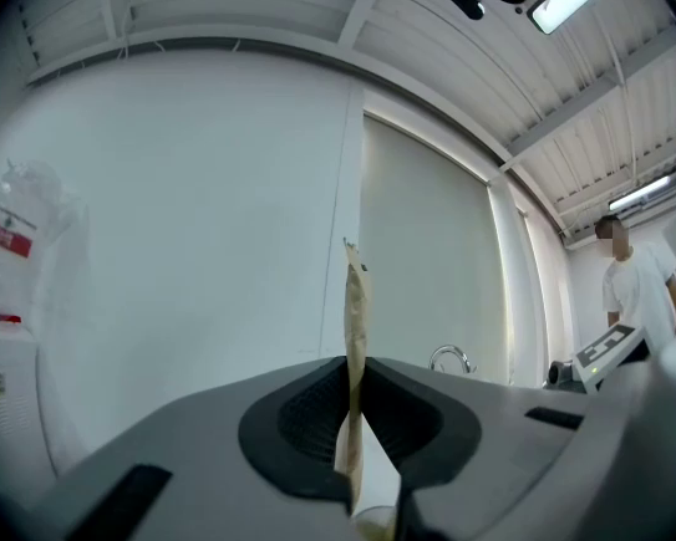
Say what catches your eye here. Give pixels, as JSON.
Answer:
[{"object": "paper-wrapped toothbrush", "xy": [356, 309]}, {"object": "person", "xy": [628, 291]}]

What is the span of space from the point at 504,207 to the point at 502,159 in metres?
0.519

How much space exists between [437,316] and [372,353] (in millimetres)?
426

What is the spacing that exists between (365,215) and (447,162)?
3.746 ft

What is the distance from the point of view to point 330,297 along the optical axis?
56.7cm

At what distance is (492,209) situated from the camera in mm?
1430

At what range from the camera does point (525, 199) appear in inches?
61.24

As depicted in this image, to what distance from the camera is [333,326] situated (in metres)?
0.546

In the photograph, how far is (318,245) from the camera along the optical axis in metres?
0.600

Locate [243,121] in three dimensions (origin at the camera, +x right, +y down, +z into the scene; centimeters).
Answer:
(-42.2, -63.8, 64.2)

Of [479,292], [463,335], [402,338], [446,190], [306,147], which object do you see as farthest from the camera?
[446,190]

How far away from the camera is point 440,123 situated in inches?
46.52

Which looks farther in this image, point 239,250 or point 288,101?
point 288,101

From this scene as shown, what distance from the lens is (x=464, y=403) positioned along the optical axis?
0.053 meters

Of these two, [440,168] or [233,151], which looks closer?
[233,151]

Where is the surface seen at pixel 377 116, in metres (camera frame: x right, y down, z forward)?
(0.275, -1.154, 1.137)

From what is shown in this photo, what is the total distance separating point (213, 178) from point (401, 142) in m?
1.266

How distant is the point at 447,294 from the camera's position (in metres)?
0.959
